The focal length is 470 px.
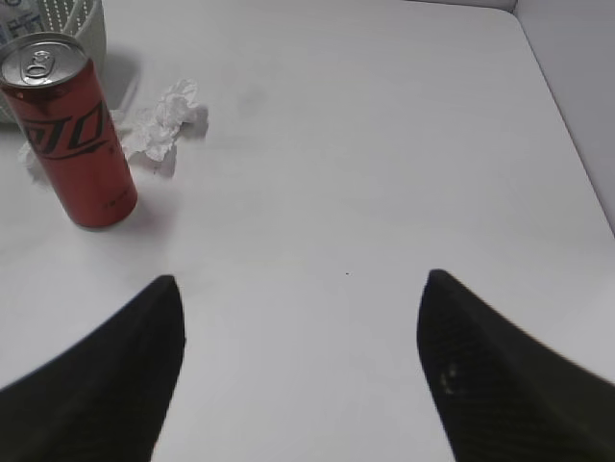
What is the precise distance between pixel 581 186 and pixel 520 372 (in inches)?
17.54

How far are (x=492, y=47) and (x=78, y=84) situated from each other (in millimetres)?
505

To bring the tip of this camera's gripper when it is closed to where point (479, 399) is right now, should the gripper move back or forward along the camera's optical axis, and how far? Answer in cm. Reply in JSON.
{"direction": "back", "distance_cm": 3.4}

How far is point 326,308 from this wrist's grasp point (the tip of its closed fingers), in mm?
236

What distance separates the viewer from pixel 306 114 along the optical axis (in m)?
0.490

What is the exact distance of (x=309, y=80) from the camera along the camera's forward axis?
0.528m

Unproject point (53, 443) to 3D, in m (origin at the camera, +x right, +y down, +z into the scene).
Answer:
(-0.033, 0.029, 0.061)

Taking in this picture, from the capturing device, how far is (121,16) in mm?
573

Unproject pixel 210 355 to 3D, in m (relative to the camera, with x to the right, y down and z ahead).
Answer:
(-0.067, 0.097, 0.323)

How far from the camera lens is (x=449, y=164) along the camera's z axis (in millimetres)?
460

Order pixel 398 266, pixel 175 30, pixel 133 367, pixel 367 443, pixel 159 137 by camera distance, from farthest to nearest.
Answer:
1. pixel 175 30
2. pixel 159 137
3. pixel 398 266
4. pixel 367 443
5. pixel 133 367

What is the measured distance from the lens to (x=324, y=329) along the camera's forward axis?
13.44 inches

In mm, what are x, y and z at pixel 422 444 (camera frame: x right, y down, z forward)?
(71, 144, 298)

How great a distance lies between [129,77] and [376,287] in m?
0.344

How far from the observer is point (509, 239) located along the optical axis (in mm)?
407

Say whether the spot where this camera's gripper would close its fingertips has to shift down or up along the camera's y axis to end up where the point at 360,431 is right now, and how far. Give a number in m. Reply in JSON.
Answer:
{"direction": "down", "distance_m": 0.112}

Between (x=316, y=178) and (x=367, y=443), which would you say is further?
(x=316, y=178)

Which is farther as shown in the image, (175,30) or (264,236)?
(175,30)

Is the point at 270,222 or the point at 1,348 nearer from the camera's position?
the point at 1,348

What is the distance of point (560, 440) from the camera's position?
61 mm

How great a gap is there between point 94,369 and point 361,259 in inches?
12.36

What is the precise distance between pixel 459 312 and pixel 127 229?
33.7 centimetres

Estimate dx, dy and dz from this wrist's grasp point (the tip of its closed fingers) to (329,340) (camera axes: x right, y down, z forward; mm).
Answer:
(15, 65, 215)

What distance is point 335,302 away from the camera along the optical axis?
0.355 metres

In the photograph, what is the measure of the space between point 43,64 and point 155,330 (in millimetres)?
248

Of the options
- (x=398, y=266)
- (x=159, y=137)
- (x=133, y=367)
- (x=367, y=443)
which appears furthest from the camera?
(x=159, y=137)

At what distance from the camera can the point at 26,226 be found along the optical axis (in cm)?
37.6
